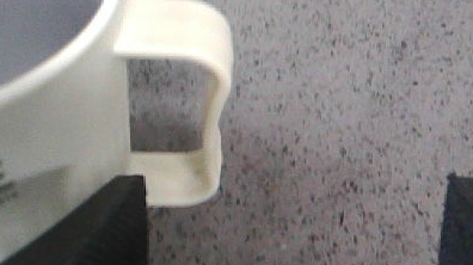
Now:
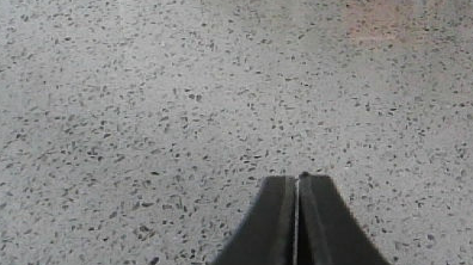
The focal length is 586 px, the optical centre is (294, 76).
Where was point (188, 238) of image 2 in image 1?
out of view
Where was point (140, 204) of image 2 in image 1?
out of view
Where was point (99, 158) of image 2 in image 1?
out of view
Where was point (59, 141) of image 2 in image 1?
out of view
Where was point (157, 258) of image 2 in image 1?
out of view
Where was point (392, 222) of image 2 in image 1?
out of view
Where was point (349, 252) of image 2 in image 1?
on the gripper
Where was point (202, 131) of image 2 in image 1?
out of view
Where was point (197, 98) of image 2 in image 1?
out of view
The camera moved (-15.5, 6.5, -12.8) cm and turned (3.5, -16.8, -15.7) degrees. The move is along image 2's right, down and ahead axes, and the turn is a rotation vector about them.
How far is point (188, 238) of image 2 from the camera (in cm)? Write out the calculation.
Same point in image 1: out of view, so can't triangulate
Depth by eye ~ 23.5 cm
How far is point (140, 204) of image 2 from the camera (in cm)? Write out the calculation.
Same point in image 1: out of view, so can't triangulate
Depth by eye ~ 24.2 cm
